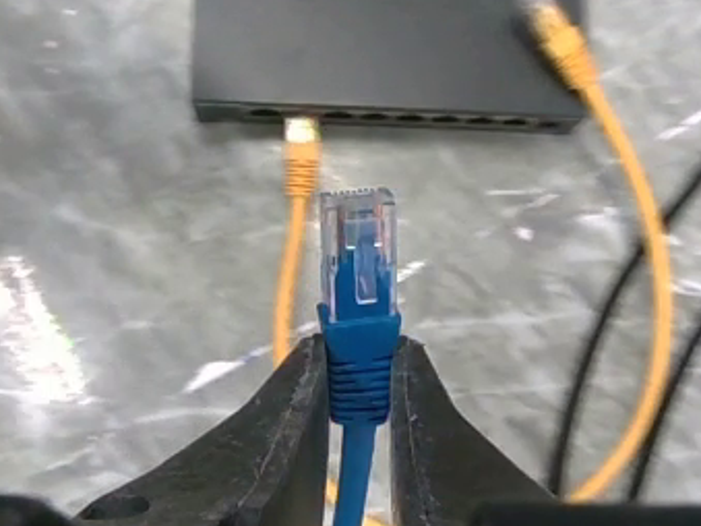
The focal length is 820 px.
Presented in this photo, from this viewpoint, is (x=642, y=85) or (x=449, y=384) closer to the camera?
(x=449, y=384)

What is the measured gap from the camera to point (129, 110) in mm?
332

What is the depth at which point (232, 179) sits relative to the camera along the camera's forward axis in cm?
33.2

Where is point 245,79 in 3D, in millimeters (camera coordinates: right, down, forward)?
(-40, -70, 312)

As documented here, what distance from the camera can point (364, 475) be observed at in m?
0.154

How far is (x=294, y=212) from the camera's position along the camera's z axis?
0.323 metres

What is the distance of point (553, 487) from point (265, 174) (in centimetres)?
17.2

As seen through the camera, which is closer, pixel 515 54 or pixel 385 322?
pixel 385 322

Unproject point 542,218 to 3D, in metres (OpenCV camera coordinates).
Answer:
(0.082, -0.019, 0.342)

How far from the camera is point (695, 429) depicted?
336mm

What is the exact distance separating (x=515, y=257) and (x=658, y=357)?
71 mm

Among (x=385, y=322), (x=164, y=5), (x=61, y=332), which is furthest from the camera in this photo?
(x=164, y=5)

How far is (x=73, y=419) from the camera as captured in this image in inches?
12.38

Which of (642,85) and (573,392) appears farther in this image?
(642,85)

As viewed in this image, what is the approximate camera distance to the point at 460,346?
331mm

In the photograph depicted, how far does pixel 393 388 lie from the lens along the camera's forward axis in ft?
0.385

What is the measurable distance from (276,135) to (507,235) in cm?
10.5

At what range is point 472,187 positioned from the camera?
1.118 ft

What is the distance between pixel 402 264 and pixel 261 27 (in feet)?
0.355

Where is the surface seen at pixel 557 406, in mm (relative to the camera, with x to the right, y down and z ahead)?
(85, 59, 331)

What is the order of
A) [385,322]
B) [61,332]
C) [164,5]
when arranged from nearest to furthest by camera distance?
[385,322], [61,332], [164,5]
